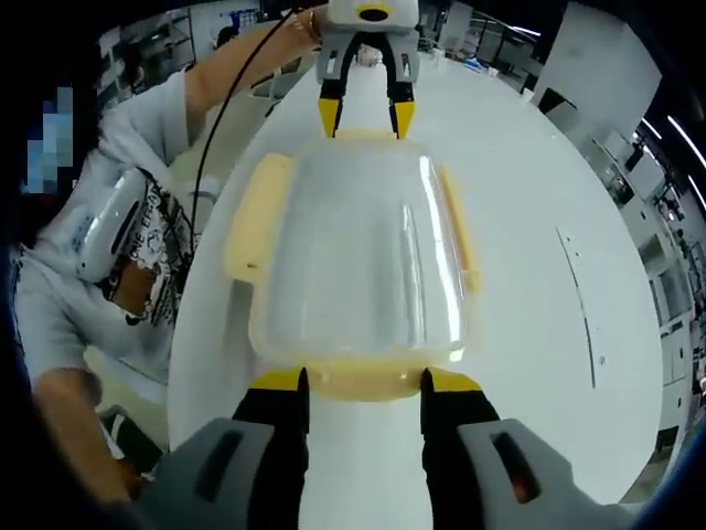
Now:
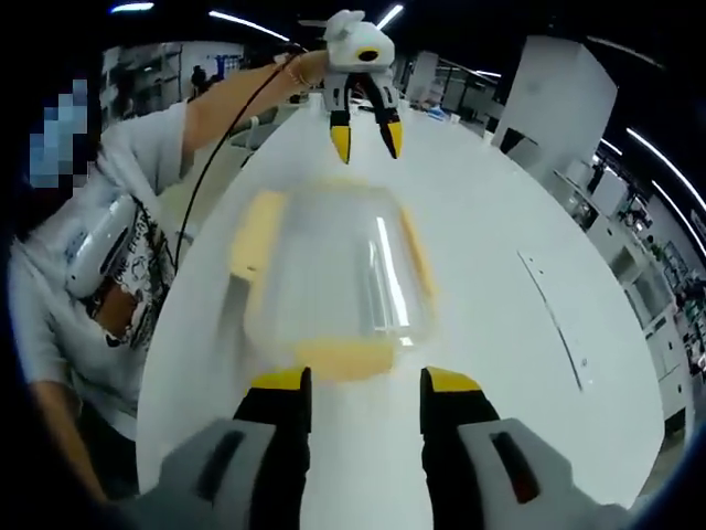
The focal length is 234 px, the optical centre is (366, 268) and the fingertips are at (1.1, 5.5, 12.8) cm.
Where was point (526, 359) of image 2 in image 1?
[548, 353]
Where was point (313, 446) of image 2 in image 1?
[312, 447]
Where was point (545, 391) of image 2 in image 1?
[560, 391]
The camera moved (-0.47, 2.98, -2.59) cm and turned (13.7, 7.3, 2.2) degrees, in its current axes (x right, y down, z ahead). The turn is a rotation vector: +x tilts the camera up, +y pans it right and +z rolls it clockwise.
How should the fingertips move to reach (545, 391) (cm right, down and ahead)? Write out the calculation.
Match in image 1: (560, 391)
Lens distortion: significant, but it mostly cancels in the depth
Without the rotation = (560, 391) rotated by (-13.7, -7.3, -2.2) degrees = (546, 448)
Parallax in y = 448 - 391 = 57 px
Pixels from centre = 448 - 268 = 180 px
Depth = (focal length · move down - pixels from centre · move ahead) / parallax = (234 · 2.98 - 180 · (-2.59)) / 57 = (697.32 - (-466.2)) / 57 = 1163.52 / 57 = 20.4 cm
Right of the camera ≈ 23.4 cm
Down from the camera ≈ 16.0 cm
Offset = (right, down, depth) - fingertips = (23.4, 16.0, 20.4) - (1.1, 5.5, 12.8) = (22.3, 10.5, 7.6) cm
Would closing now pinch that exact spot? no
